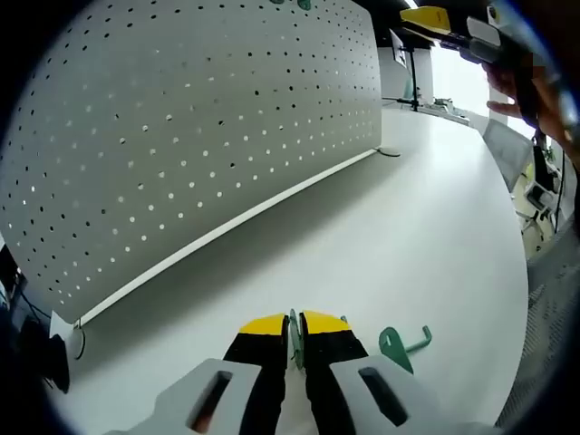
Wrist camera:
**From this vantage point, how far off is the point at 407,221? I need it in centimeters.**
20.5 centimetres

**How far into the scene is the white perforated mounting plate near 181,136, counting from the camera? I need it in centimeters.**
15.4 centimetres

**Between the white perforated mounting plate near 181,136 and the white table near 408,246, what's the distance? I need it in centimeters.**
25.8 centimetres

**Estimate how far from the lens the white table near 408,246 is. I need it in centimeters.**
17.6 centimetres

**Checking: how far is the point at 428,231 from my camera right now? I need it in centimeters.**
18.5 centimetres

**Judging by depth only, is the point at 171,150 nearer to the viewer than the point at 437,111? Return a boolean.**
true

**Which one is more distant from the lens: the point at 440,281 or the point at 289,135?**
the point at 289,135

